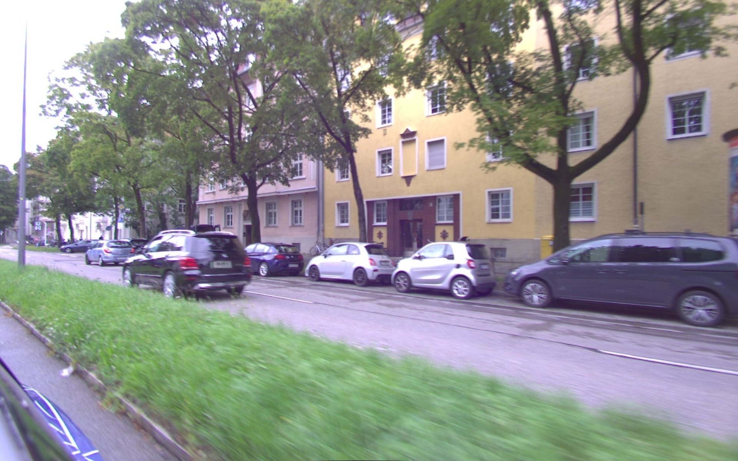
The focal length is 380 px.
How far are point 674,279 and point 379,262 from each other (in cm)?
772

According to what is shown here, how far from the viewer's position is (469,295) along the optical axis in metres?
9.94

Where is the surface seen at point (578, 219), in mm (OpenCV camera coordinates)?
(9657, -444, 17193)

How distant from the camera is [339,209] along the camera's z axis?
2711 centimetres

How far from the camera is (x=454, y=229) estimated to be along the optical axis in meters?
21.1

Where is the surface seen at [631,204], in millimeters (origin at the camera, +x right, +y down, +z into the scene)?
(11024, -976, 15760)

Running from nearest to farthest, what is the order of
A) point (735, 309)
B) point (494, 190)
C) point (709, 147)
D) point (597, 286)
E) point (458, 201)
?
point (735, 309) → point (597, 286) → point (709, 147) → point (494, 190) → point (458, 201)

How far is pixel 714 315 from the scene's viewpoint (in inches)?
270

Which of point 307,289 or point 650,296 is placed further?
point 307,289

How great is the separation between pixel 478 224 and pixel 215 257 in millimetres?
15275

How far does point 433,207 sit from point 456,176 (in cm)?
218

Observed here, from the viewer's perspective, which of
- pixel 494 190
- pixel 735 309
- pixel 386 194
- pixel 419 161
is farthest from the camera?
pixel 386 194

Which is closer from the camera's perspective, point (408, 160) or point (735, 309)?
point (735, 309)

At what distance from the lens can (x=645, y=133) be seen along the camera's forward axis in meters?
15.5

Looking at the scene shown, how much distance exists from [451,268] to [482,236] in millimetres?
10303

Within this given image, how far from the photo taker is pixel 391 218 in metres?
24.0

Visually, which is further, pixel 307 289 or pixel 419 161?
pixel 419 161

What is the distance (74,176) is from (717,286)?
43.7m

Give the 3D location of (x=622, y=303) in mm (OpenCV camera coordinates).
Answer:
(5283, 1480, 7830)

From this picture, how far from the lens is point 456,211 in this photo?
2105 cm

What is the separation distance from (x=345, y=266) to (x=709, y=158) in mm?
14035

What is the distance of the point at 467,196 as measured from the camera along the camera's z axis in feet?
67.1

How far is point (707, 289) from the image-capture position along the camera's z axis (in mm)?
7112
